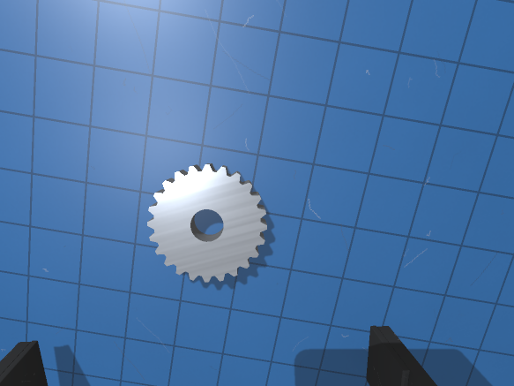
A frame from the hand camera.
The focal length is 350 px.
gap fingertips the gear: 4.0 cm
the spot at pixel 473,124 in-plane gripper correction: 8.2 cm right, 7.5 cm up
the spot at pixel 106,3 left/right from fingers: 2.8 cm left
